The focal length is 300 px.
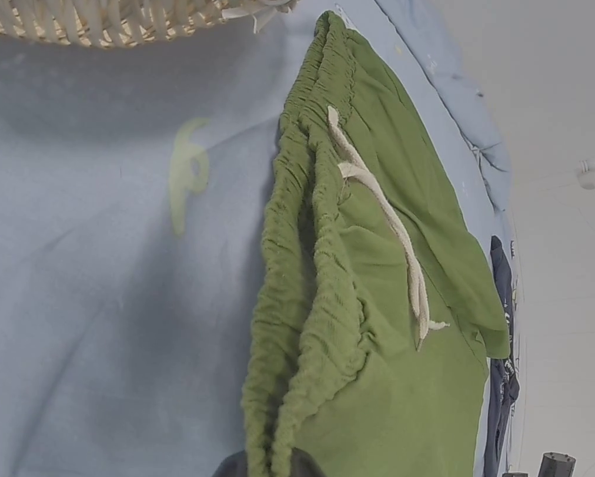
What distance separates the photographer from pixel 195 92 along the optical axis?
0.14m

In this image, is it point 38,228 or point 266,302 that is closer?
point 38,228

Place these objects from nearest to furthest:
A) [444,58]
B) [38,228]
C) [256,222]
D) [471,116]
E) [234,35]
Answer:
[38,228], [256,222], [234,35], [444,58], [471,116]

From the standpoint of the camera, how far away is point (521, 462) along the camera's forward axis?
26.53 inches

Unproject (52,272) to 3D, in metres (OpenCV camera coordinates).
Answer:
(-0.077, 0.008, 0.078)

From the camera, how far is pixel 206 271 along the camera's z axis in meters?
0.12

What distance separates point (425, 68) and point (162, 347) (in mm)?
741

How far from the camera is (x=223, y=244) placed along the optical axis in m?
0.13

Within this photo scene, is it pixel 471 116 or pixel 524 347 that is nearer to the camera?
pixel 471 116

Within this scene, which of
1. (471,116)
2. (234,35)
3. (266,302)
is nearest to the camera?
(266,302)

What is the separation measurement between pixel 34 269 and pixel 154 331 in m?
0.05

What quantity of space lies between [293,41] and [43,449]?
28.5 cm

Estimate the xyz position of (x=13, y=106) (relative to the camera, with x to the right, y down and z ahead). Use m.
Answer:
(-0.097, -0.053, 0.079)

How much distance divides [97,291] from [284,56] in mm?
202

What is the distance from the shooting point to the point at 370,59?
273 mm

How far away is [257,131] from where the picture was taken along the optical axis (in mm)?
167

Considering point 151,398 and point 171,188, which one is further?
point 171,188

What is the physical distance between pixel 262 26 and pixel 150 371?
0.23m

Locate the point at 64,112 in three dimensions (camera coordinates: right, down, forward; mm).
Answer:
(-84, -51, 93)

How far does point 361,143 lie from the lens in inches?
8.05

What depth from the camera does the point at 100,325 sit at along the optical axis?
0.278ft

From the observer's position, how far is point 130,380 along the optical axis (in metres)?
0.09
